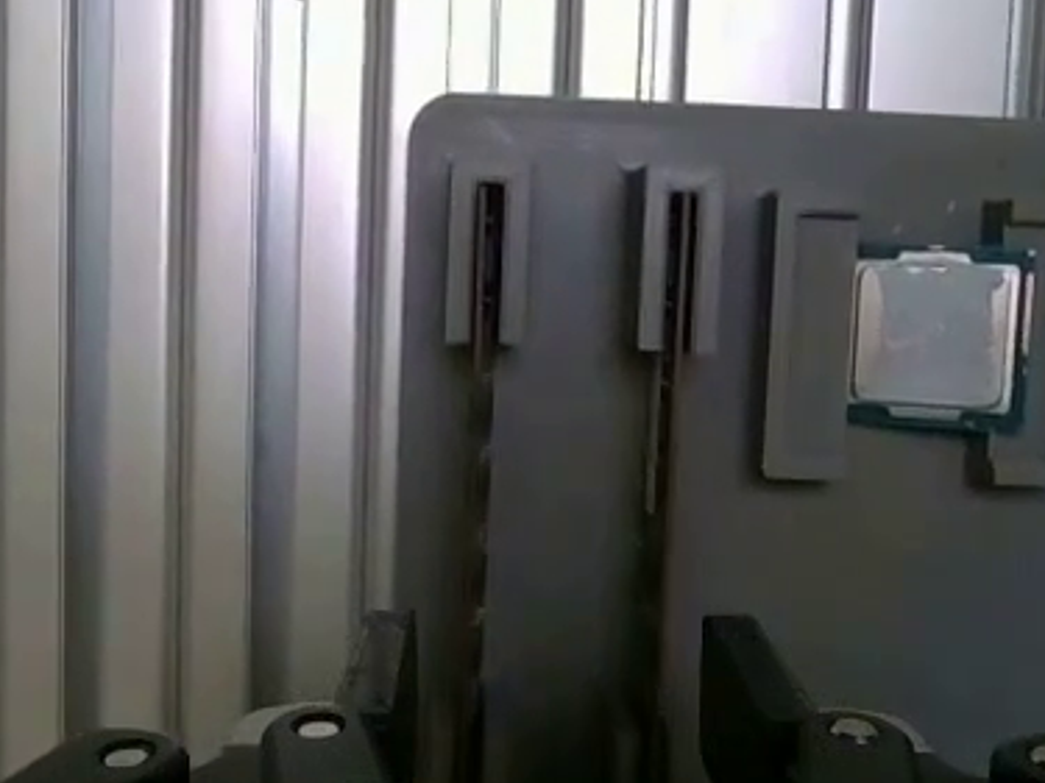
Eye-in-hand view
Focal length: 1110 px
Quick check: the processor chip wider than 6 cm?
No.
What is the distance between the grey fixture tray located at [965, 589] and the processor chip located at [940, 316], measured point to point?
6.0 cm.
